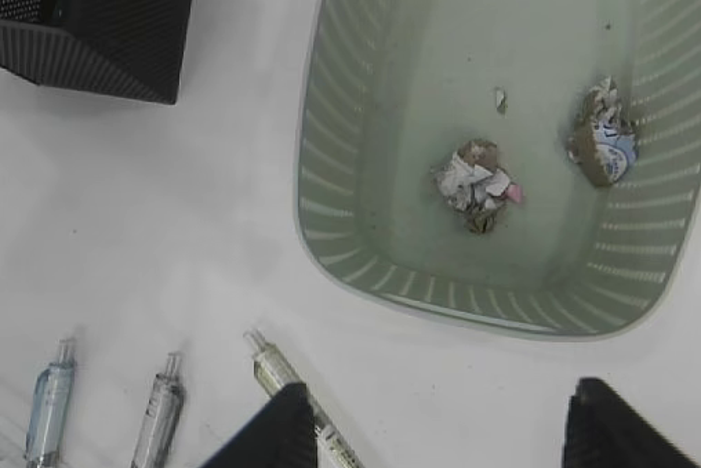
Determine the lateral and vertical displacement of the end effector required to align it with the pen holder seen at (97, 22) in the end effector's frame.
You'd move 12.4 cm left and 4.8 cm up.
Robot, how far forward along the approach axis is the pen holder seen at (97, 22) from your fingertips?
Something like 17.3 cm.
